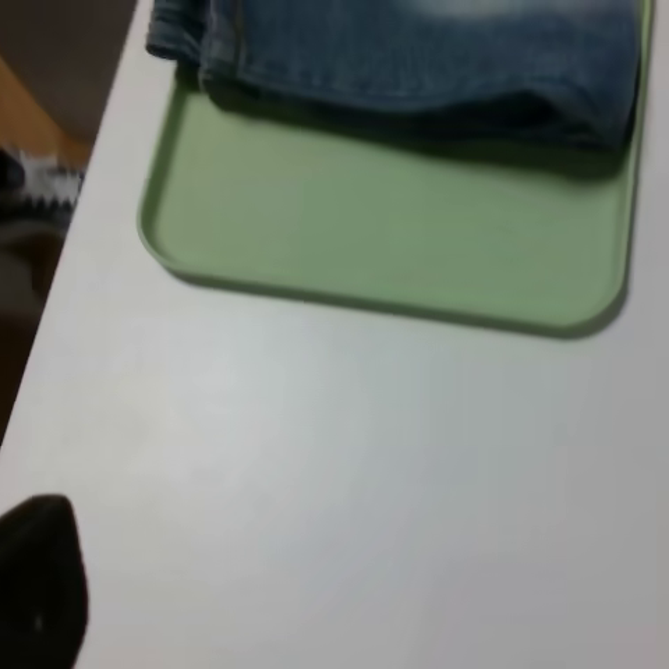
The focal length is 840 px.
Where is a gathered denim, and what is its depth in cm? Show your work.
Position in the image: (530, 70)
Endpoints: (200, 74), (637, 74)
Apparent size = 637 - 200 = 437 px
Physical size ~ 22.9 cm
Depth = focal length * physical size / apparent size = 840 * 22.9 / 437 = 44.0 cm
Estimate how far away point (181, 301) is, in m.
0.449
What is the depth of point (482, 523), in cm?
39.6
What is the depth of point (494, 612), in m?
0.381
